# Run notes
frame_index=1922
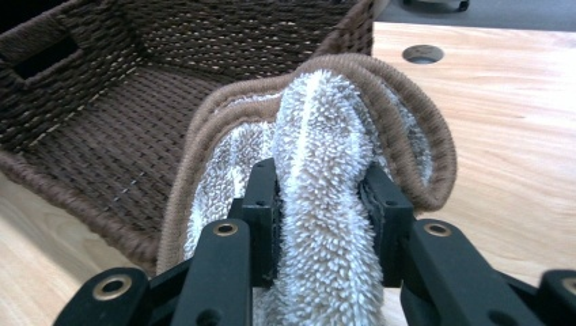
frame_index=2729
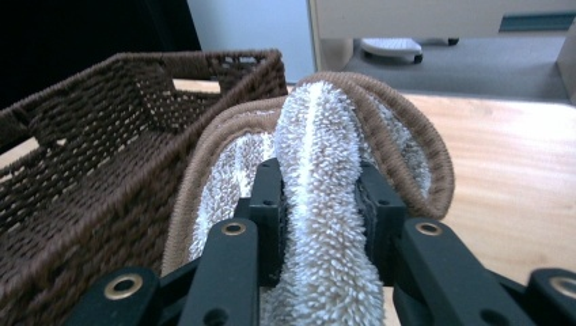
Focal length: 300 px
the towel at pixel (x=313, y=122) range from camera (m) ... 0.101
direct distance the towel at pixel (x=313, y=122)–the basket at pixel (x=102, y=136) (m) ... 0.381
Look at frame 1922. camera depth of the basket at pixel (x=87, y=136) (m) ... 0.367
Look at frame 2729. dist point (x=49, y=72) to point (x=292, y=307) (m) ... 1.496
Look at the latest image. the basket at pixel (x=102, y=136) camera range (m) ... 0.386
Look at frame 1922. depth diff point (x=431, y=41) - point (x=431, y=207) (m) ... 0.289
